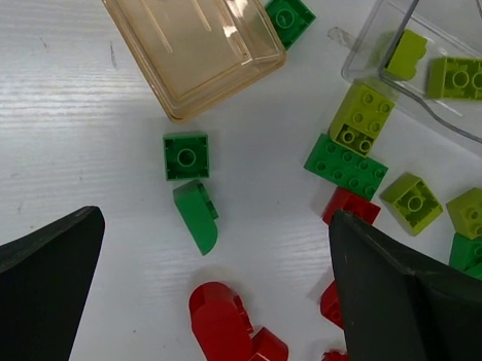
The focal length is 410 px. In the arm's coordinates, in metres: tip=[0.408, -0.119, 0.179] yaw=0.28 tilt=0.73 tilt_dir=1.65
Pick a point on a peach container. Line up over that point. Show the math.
Peach container: at (173, 11)
Spot straight below the gripper: (183, 163)
Error right in the image ≈ -0.005 m
Error up in the image ≈ 0.106 m
Image right, in the arm's axes = (cos(yaw), sin(yaw)) = (cos(0.28), sin(0.28)) = (0.961, 0.276)
Image up, in the arm's axes = (-sin(yaw), cos(yaw)) = (-0.276, 0.961)
Move = error right × image right + error up × image up = -0.005 × (0.961, 0.276) + 0.106 × (-0.276, 0.961) = (-0.034, 0.100) m
Target = tip + move = (0.408, -0.119) + (-0.034, 0.100) = (0.374, -0.019) m
Distance to move = √((-0.034)² + 0.100²) = 0.106 m
Lined up before the move (within 0.02 m)? 0.106 ≥ 0.02, so no
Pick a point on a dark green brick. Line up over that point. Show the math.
Dark green brick: at (288, 15)
Spot straight below the gripper: (183, 163)
Error right in the image ≈ 0.075 m
Error up in the image ≈ 0.103 m
Image right, in the arm's axes = (cos(yaw), sin(yaw)) = (cos(0.28), sin(0.28)) = (0.961, 0.276)
Image up, in the arm's axes = (-sin(yaw), cos(yaw)) = (-0.276, 0.961)
Move = error right × image right + error up × image up = 0.075 × (0.961, 0.276) + 0.103 × (-0.276, 0.961) = (0.044, 0.120) m
Target = tip + move = (0.408, -0.119) + (0.044, 0.120) = (0.452, 0.001) m
Distance to move = √(0.044² + 0.120²) = 0.128 m
Lined up before the move (within 0.02 m)? 0.128 ≥ 0.02, so no
